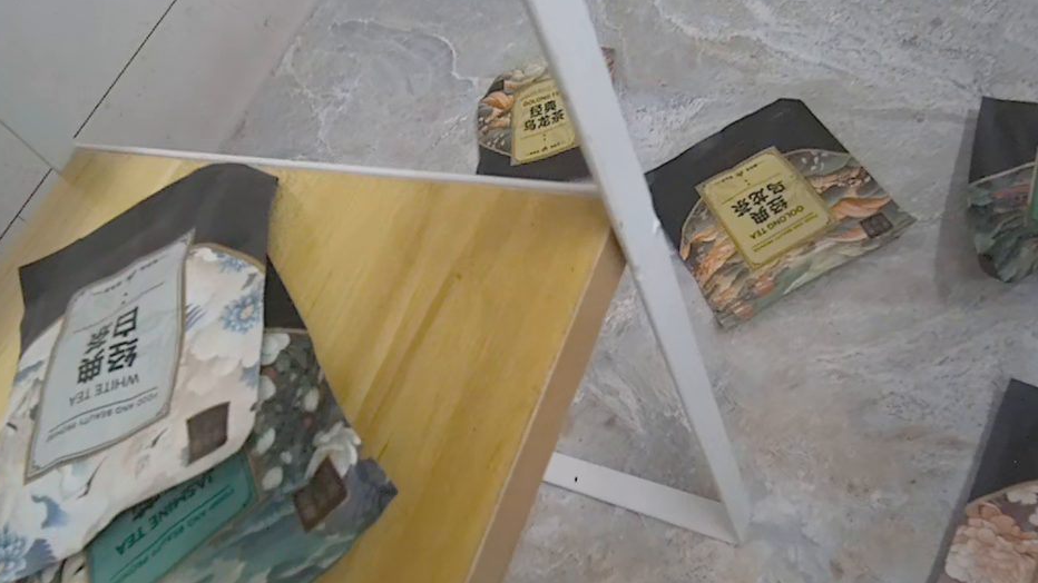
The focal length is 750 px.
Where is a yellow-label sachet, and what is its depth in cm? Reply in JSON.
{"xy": [771, 214], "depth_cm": 30.4}
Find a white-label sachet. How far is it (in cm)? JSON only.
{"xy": [117, 357], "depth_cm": 15.7}
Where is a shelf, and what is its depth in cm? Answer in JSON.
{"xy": [460, 322], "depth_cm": 13.4}
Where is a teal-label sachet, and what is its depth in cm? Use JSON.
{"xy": [186, 534], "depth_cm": 12.9}
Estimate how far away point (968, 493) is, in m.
0.233
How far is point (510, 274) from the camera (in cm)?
13.5
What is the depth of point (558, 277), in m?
0.131
